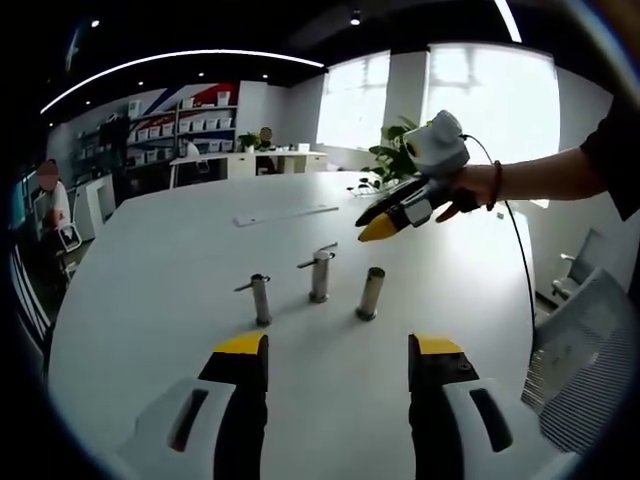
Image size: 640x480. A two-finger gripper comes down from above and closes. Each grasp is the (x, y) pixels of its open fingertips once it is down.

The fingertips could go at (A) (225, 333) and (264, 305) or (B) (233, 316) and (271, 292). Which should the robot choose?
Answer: B

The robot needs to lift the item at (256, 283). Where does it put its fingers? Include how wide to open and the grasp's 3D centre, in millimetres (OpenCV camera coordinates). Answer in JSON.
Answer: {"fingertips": [[251, 290], [273, 309]], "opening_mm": 41, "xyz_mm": [-75, 59, 208]}

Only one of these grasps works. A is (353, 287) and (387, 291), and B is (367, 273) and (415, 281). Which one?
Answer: A

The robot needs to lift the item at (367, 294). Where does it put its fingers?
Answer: [[348, 290], [393, 296]]

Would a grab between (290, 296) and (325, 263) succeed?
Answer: Yes

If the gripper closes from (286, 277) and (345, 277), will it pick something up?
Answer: Yes

